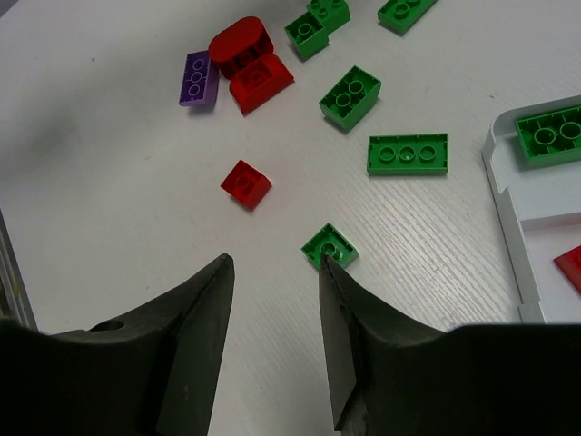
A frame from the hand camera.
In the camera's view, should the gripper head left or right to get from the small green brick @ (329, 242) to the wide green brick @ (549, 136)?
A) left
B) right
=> B)
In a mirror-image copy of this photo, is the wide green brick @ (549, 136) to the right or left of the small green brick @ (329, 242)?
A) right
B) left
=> B)
